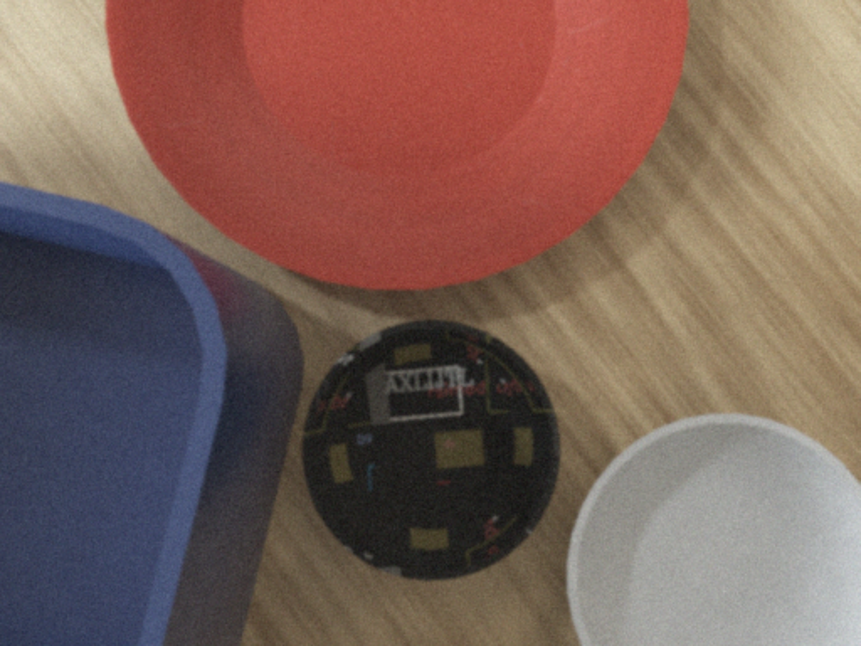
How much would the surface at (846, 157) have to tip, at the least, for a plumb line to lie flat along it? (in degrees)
Around 90 deg.
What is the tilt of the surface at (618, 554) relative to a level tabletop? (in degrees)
Around 20 deg.
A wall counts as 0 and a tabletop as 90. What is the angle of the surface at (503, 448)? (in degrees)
Around 48 deg.
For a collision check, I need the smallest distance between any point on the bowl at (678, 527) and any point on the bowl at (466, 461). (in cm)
Around 1 cm.
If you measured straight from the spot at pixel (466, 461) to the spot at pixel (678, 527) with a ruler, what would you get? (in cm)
Around 8 cm.
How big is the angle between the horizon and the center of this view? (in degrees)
Around 86 deg.
